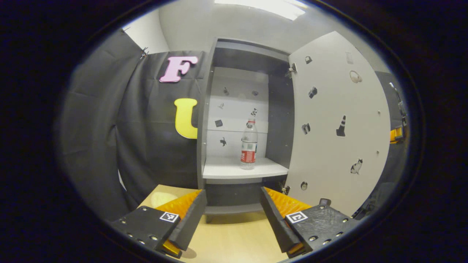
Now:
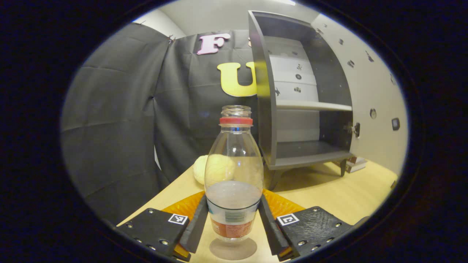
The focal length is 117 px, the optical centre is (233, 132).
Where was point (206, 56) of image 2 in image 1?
[167, 85]
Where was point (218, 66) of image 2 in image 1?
[175, 101]
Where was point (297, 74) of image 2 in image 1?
[248, 122]
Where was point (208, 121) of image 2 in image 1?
[161, 158]
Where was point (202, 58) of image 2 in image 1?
[163, 88]
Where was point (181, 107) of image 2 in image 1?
[139, 141]
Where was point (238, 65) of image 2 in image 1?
[195, 102]
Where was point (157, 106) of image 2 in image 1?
[118, 136]
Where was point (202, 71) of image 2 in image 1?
[159, 105]
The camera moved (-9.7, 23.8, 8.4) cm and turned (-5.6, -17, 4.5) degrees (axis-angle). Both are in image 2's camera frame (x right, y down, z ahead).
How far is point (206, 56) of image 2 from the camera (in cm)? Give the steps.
Match in image 1: (167, 85)
Lens distortion: too large to triangulate
Depth ≈ 71.4 cm
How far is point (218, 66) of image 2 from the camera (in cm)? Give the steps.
Match in image 1: (175, 101)
Lens distortion: too large to triangulate
Depth ≈ 71.3 cm
